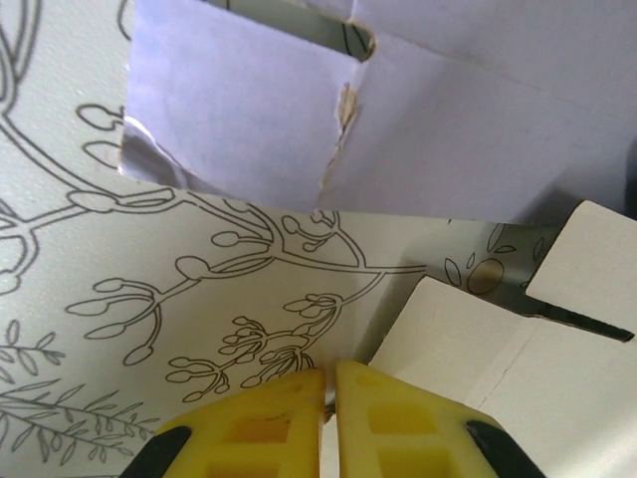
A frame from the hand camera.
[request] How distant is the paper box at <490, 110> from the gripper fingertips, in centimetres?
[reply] 6.8 cm.
